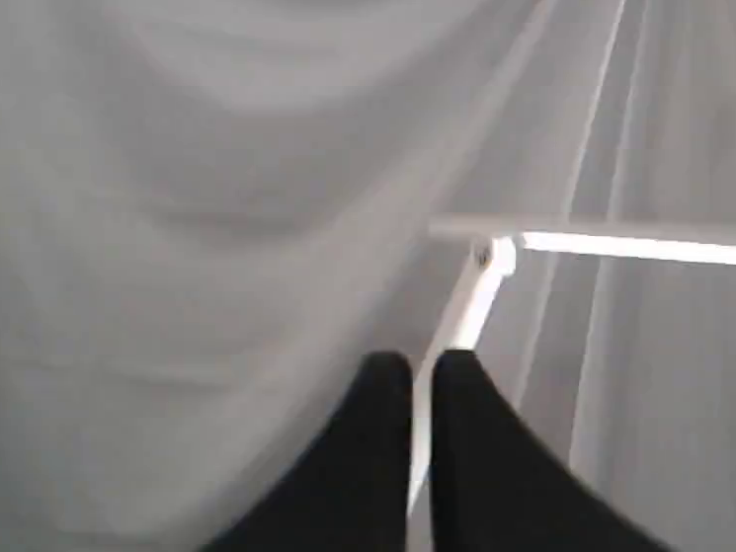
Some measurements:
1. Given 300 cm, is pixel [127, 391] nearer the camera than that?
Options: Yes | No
Yes
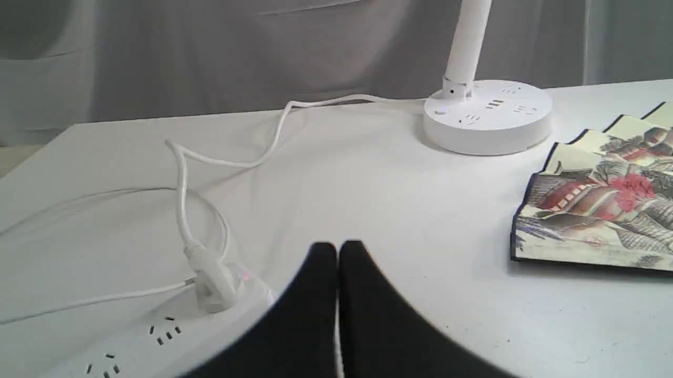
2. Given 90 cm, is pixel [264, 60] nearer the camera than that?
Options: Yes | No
No
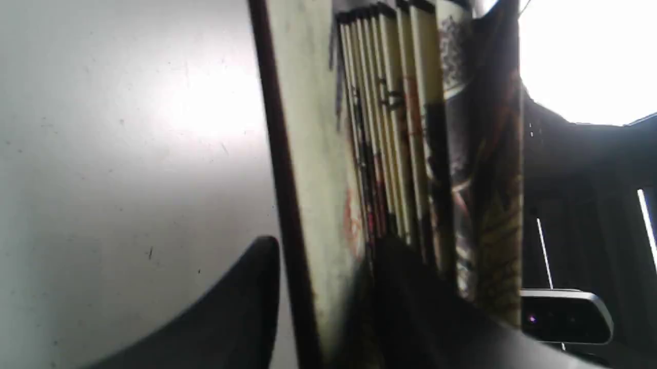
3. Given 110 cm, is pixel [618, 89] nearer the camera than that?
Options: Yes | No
No
